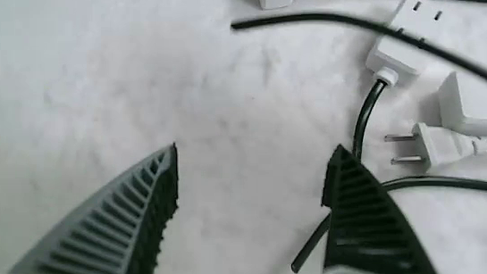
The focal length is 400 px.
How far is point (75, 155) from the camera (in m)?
0.224
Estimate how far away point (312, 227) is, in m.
0.196
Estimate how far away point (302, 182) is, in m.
0.206
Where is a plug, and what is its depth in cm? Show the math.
Position in the image: (440, 145)
Edge pixels: (431, 127), (442, 164)
Size in pixels = √((442 − 431)² + (164 − 127)²) = 39 px
Actual size ≈ 1.8 cm
Depth = focal length × actual size ÷ size in pixels = 400 × 1.8 ÷ 39 = 18.5 cm
